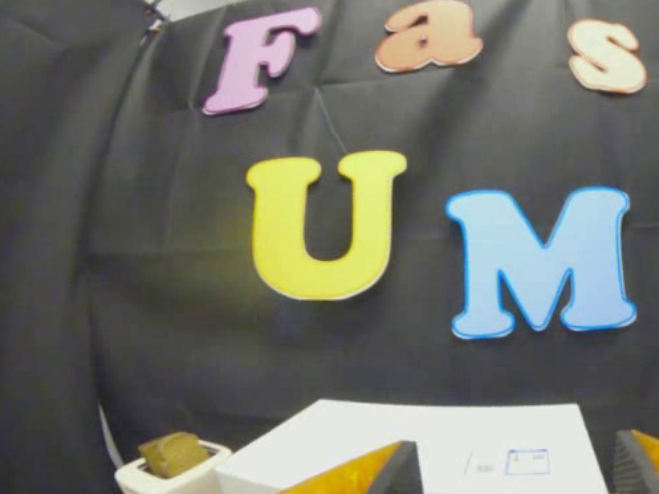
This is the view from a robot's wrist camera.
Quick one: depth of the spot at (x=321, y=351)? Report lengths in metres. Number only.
0.839
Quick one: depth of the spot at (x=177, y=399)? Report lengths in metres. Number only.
0.904
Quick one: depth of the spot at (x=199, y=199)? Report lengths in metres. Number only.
0.980
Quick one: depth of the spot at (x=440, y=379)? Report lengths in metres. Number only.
0.766
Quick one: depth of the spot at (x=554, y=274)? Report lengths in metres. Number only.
0.716
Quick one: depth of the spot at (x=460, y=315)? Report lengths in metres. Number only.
0.772
